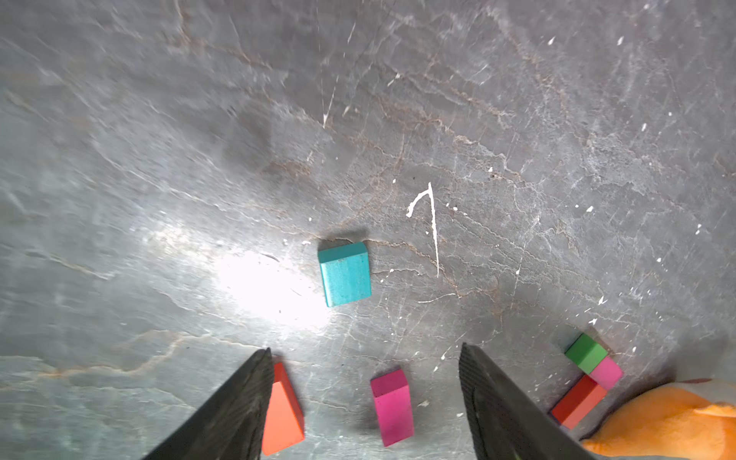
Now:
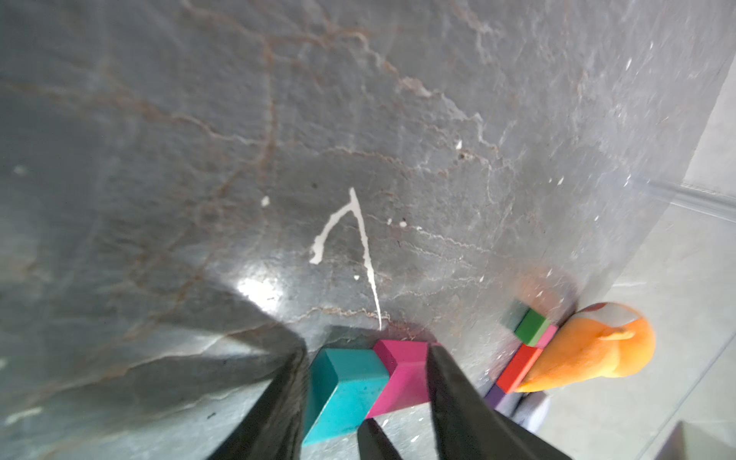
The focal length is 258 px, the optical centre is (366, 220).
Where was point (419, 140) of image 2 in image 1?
[465, 164]
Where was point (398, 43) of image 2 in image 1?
[456, 122]
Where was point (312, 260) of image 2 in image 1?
[407, 214]
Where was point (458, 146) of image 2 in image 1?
[490, 170]
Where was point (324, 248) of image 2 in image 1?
[413, 210]
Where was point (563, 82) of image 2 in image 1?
[571, 139]
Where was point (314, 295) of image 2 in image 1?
[405, 234]
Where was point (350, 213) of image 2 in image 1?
[427, 195]
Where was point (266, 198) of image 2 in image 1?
[394, 179]
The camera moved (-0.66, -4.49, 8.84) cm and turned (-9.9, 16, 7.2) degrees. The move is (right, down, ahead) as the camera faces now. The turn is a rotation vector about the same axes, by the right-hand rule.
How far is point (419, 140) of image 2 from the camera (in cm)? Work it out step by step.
In image 1: (465, 164)
Lens distortion: small
With the camera's turn undone = (465, 164) rotated by (9.9, -16, -7.2) degrees = (381, 112)
Shift in x = 381 - 419 = -38 px
Pixels from centre = 381 - 366 = 15 px
Depth = (focal length · move right - pixels from centre · move ahead) / shift = (258 · (-0.66) - 15 · 8.84) / (-38) = (-170.28 - 132.6) / (-38) = -302.88 / (-38) = 8.0 cm
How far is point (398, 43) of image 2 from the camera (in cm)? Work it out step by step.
In image 1: (456, 122)
Lens distortion: small, but non-square pixels can throw off triangulation
Depth ≈ 6.6 cm
